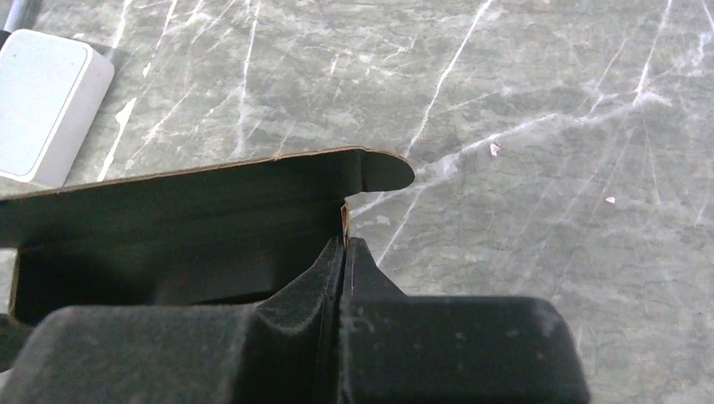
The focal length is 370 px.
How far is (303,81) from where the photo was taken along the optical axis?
10.22 inches

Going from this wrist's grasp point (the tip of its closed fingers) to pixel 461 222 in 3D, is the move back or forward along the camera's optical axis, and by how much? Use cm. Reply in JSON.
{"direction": "forward", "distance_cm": 8.0}

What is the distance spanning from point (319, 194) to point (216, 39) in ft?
0.68

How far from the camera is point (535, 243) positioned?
22.3 cm

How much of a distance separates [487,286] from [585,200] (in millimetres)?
83

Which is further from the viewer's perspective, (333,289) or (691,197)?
(691,197)

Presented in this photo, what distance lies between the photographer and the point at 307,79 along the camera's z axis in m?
0.26

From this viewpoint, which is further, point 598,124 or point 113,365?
point 598,124

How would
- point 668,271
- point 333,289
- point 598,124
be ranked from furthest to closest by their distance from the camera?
point 598,124 > point 668,271 > point 333,289

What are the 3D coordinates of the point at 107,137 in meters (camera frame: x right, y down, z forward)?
(-0.186, -0.045, 0.262)

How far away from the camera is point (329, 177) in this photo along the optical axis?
0.12 meters

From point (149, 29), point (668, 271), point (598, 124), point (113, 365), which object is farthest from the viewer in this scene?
point (149, 29)

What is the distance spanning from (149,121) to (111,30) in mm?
89

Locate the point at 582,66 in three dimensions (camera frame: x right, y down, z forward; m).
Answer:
(0.149, -0.091, 0.246)

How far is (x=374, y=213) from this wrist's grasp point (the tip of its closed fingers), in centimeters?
8.7

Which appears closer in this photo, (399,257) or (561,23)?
(399,257)

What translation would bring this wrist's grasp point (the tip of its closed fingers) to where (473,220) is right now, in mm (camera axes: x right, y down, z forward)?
(75, -6, 79)

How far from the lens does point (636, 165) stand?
0.749 ft

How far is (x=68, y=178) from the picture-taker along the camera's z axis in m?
0.26

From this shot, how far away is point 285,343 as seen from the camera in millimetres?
45

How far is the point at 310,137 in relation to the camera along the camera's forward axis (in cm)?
25.0

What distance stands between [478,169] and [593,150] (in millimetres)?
74

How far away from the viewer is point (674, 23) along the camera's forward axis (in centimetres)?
24.8

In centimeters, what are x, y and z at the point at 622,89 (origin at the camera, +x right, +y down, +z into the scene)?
(17.2, -7.4, 24.0)

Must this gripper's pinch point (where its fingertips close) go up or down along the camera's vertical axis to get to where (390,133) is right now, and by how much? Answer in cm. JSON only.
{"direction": "up", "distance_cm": 6.4}

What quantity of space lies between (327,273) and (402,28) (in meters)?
0.22

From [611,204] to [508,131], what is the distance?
77 mm
